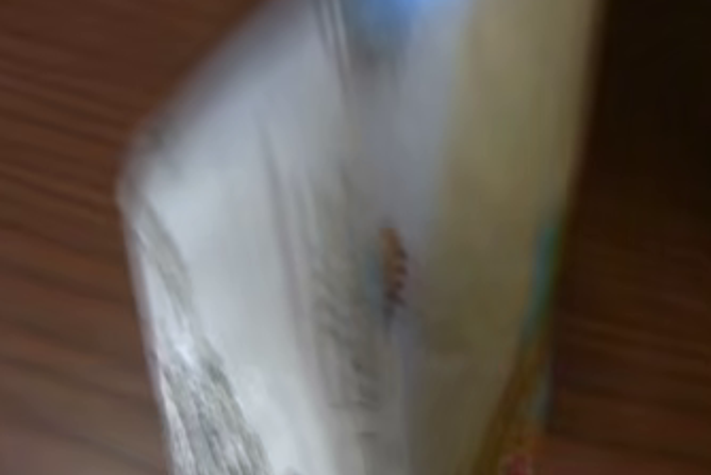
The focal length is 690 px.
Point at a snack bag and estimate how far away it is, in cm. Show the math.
Location: (348, 182)
Edges: (140, 305), (542, 360)
Size in the image = sqrt((542 - 140)**2 + (360 - 305)**2) = 406 px
Actual size ~ 12.7 cm
Depth = focal length * actual size / size in the image = 690 * 12.7 / 406 = 21.6 cm
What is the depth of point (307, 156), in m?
0.199
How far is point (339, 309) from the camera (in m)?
0.206
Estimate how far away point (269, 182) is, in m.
0.196
